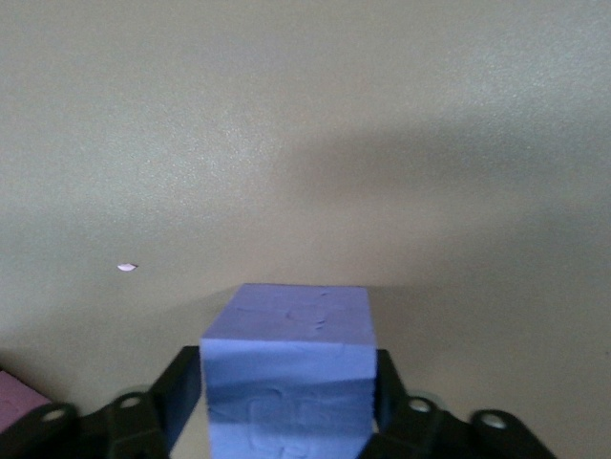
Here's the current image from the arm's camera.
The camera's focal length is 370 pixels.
Is the spot at pixel (345, 172) nearer than 30 cm to the camera or not?
Answer:
yes
Say the depth of the spot at pixel (151, 39). Reply in plain English.
Answer:
Looks like 16.7 cm.
From the camera, how far is the purple block at (290, 336)? Reply in plain English.
Answer:
I'd estimate 12.9 cm.
Give the depth of the spot at pixel (257, 169) relative to the camera. Reply in plain English.
Answer:
Maybe 17.6 cm.
Which one is closer to the lens, the spot at pixel (596, 278) or the spot at pixel (361, 383), in this image? Reply in plain English.
Answer:
Looks like the spot at pixel (361, 383).
The pink block at (14, 392) is how far from the camera? Reply in plain English.
Answer:
It's 19.6 cm away.
Guess how far the spot at pixel (415, 100) is from the lens. Reply in plain English.
Answer:
Around 16.7 cm.
